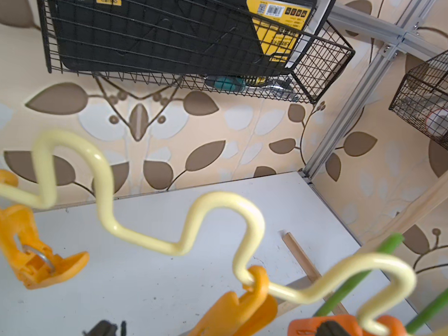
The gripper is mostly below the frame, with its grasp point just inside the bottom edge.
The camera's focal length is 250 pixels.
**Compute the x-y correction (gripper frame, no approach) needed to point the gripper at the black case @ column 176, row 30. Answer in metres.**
The gripper should go 0.039 m to the left and 0.111 m up.

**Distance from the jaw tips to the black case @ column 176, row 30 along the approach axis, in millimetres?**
205 mm forward.

